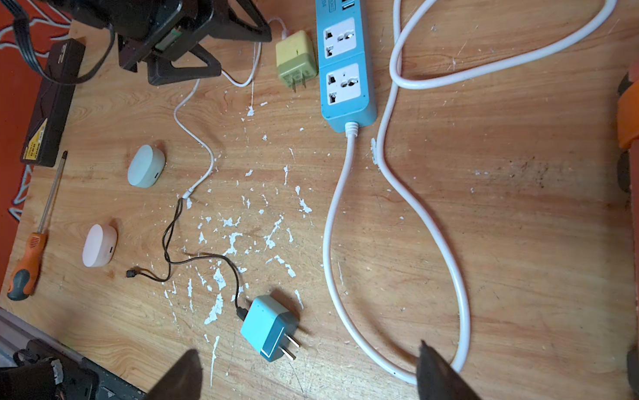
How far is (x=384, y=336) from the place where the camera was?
0.854 feet

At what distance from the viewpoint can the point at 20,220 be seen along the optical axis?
0.582 meters

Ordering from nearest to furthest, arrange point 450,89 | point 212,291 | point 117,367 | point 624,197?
point 624,197 < point 450,89 < point 212,291 < point 117,367

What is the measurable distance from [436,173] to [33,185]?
0.774m

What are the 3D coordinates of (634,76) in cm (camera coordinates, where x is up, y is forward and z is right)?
(7.3, 19.1, 20.1)

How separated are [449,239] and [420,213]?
31 millimetres

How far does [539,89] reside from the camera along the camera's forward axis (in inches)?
9.62

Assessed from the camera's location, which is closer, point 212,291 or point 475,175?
point 475,175

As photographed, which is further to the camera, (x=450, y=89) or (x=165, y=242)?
(x=165, y=242)

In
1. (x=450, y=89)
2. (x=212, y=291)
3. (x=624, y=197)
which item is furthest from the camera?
(x=212, y=291)

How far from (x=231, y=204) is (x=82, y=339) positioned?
12.76 inches

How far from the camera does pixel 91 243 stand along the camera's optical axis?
1.392 feet

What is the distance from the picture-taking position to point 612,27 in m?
0.231

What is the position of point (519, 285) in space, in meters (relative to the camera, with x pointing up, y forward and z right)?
(-0.061, 0.227, 0.152)

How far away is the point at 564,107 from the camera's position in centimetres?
23.5

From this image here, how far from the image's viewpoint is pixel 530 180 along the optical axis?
23.6cm

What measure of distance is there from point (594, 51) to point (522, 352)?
8.77 inches

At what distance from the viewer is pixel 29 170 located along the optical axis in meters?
0.629

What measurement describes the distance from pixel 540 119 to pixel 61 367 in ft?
2.187

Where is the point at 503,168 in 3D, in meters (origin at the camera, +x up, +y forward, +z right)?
(0.025, 0.245, 0.152)

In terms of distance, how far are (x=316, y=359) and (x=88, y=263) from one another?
37.1cm

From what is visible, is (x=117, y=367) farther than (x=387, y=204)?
Yes

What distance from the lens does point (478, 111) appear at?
26.0 cm
